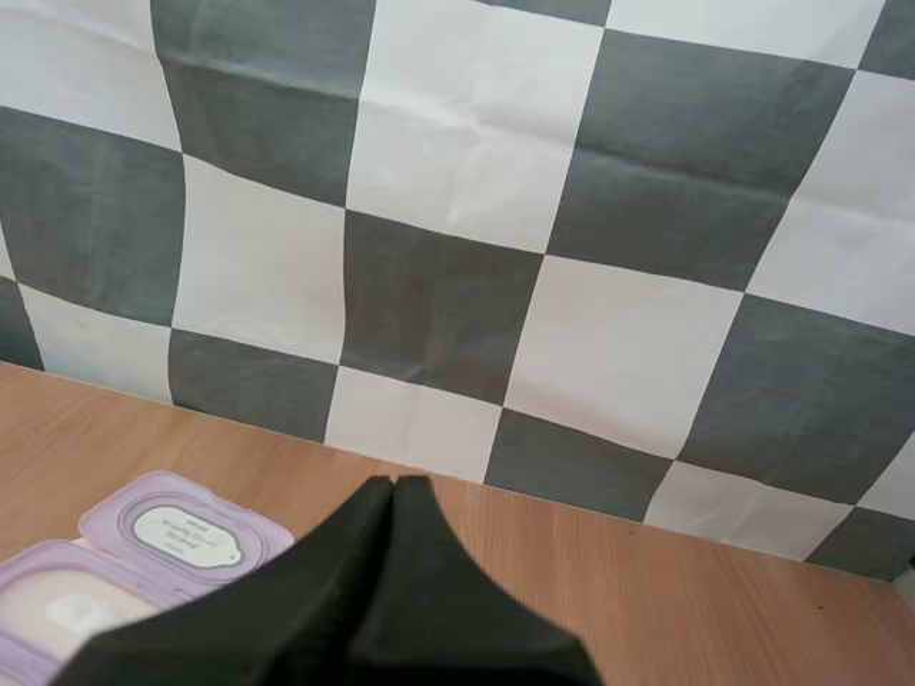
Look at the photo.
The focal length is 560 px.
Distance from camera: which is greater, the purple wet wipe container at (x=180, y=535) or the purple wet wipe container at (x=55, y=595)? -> the purple wet wipe container at (x=180, y=535)
